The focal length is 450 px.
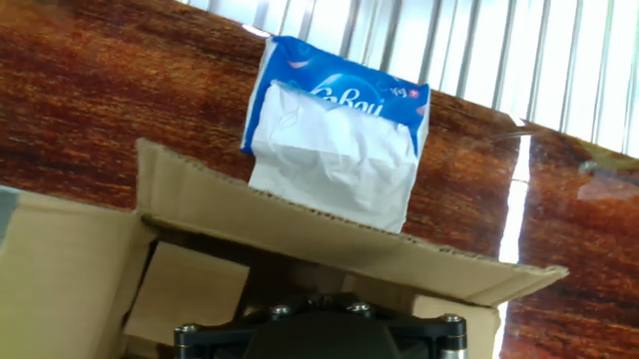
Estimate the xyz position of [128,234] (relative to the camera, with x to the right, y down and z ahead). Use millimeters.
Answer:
(-93, 23, 217)

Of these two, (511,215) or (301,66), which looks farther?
(511,215)

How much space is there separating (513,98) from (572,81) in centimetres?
7.7

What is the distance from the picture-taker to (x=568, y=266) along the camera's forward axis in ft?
1.479

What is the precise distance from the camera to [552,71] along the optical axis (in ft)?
1.548

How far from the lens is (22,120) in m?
0.342

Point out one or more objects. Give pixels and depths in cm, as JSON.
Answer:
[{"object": "box", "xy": [300, 217], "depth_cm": 19.4}]

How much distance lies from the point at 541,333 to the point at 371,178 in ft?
0.780

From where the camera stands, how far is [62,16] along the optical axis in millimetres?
357

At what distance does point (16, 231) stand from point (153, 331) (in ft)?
0.448

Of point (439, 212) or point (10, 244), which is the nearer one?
point (10, 244)

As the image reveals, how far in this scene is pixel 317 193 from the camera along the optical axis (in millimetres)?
381

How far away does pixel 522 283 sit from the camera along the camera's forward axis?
0.225 meters

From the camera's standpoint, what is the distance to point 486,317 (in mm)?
257

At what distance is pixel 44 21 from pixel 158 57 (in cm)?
8.8

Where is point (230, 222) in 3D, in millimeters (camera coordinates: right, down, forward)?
(-45, 18, 215)

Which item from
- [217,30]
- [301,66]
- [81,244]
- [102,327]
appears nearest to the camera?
[81,244]

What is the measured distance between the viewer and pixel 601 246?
1.519ft
